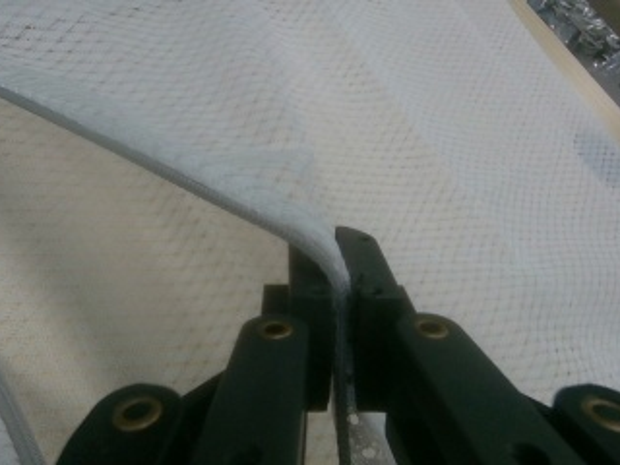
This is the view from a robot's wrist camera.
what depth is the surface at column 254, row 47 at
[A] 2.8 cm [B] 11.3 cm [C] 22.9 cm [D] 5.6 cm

C

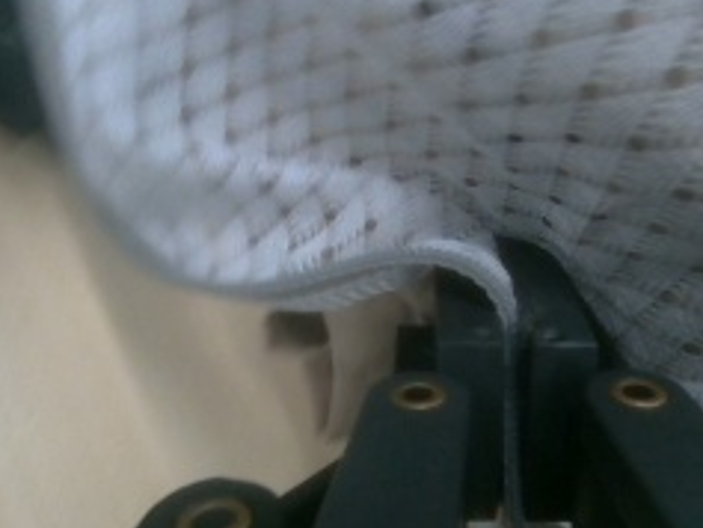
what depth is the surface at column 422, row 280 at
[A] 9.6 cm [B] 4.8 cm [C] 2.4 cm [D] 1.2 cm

A

